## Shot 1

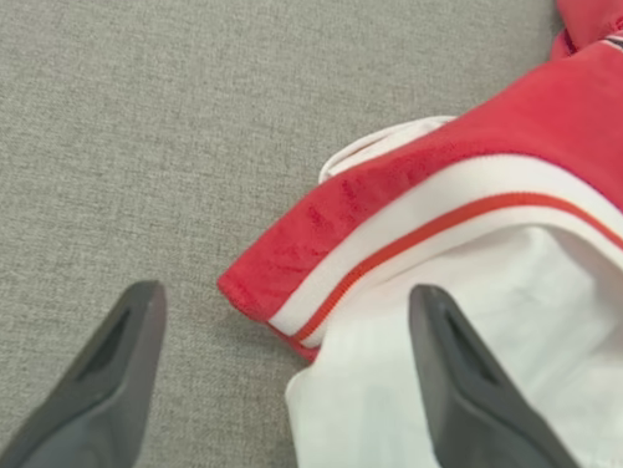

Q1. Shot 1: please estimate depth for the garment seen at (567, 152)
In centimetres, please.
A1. 15.1 centimeters

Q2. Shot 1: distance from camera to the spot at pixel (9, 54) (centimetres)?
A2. 22.2 centimeters

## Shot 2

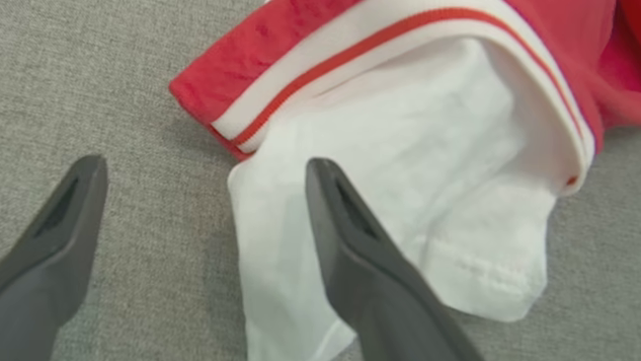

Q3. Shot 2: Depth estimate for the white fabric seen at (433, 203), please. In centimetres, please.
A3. 13.4 centimeters

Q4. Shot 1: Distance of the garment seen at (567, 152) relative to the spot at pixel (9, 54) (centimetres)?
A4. 19.3 centimeters

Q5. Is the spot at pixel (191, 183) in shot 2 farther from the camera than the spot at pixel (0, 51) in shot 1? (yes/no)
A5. no

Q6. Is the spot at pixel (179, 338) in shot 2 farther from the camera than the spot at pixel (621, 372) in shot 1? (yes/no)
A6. no

